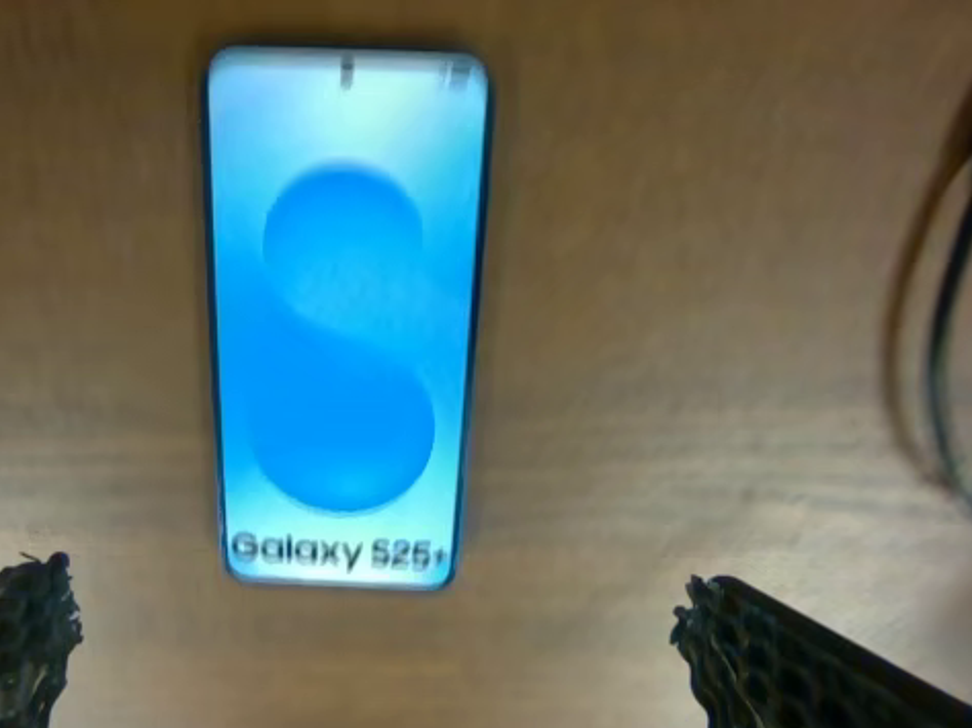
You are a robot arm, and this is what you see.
* **gripper opening for the phone:** 0.08 meters
